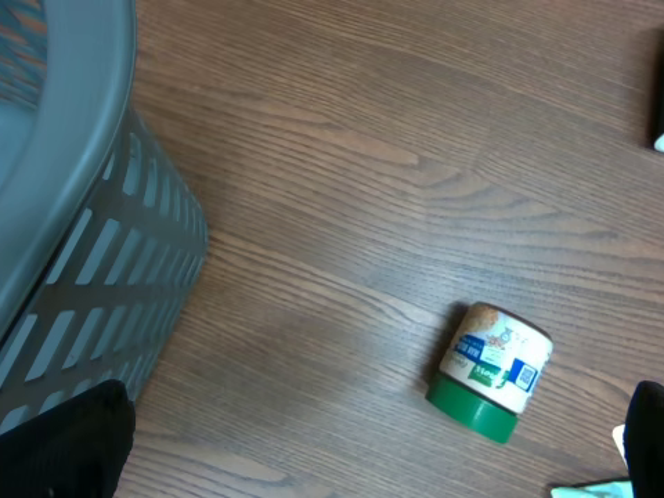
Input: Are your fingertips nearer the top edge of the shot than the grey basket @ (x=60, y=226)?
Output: No
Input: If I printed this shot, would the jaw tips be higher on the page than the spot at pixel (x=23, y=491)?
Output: Yes
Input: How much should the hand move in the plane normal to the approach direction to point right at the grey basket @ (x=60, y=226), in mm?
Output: Left: 65 mm and up: 34 mm
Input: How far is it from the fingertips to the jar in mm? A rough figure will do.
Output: 235 mm
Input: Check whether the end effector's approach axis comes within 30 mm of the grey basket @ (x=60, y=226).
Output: No
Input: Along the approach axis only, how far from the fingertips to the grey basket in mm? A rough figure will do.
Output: 20 mm
